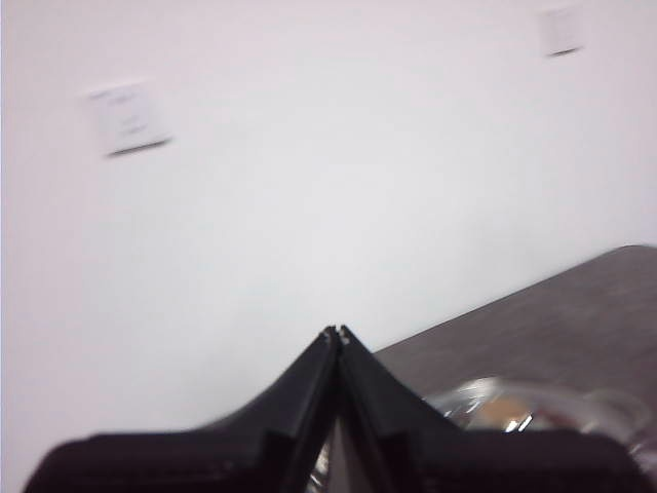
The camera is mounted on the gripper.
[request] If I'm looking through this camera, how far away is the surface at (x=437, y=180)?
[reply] About 93.5 cm.
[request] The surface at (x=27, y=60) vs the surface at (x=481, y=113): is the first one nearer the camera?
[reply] Yep.
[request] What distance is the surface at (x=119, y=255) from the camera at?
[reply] About 73.9 cm.
